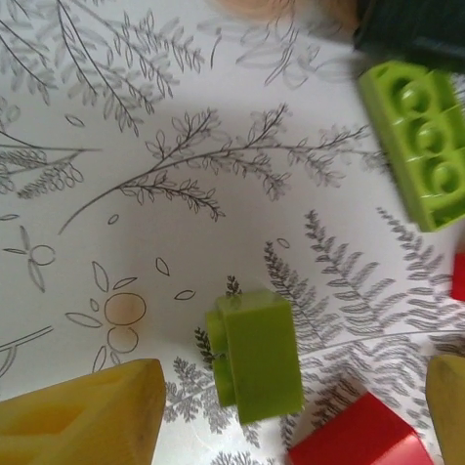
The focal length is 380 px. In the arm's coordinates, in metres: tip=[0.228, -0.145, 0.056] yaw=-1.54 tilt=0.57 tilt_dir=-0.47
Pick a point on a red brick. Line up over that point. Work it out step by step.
Red brick: at (359, 440)
Where the gripper would land: (283, 361)
Gap right in the image ≈ 0.029 m
Gap up in the image ≈ -0.032 m
Image right, in the arm's axes = (cos(yaw), sin(yaw)) = (cos(-1.54), sin(-1.54)) = (0.031, -1.000)
Image up, in the arm's axes = (-sin(yaw), cos(yaw)) = (1.000, 0.031)
Move = gap right · image right + gap up · image up = 0.029 · (0.031, -1.000) + (-0.032) · (1.000, 0.031) = (-0.031, -0.030) m
Target = tip + move = (0.228, -0.145) + (-0.031, -0.030) = (0.197, -0.175) m
Length of the move = √((-0.031)² + (-0.030)²) = 0.043 m
Lined up to begin with (within 0.02 m)? 0.043 ≥ 0.02, so no
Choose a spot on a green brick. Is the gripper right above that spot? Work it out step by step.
Green brick: at (253, 357)
Where the gripper would land: (283, 361)
Gap right in the image ≈ -0.008 m
Gap up in the image ≈ 0.002 m
Image right, in the arm's axes = (cos(yaw), sin(yaw)) = (cos(-1.54), sin(-1.54)) = (0.031, -1.000)
Image up, in the arm's axes = (-sin(yaw), cos(yaw)) = (1.000, 0.031)
Move = gap right · image right + gap up · image up = -0.008 · (0.031, -1.000) + 0.002 · (1.000, 0.031) = (0.002, 0.008) m
Target = tip + move = (0.228, -0.145) + (0.002, 0.008) = (0.230, -0.137) m
Length of the move = √(0.002² + 0.008²) = 0.008 m
Lined up (within 0.02 m)? 0.008 < 0.02, so yes
